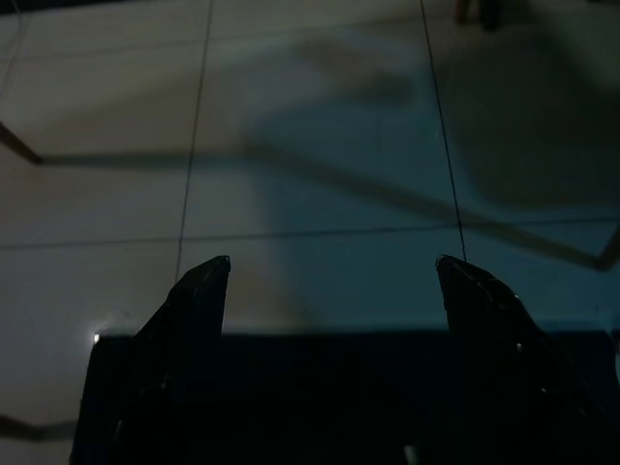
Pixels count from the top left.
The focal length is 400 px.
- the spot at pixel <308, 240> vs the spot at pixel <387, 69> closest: the spot at pixel <308, 240>
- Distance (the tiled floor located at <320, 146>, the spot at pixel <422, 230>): 26 cm
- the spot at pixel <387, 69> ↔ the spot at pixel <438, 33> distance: 15 cm
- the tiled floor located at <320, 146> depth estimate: 77 cm
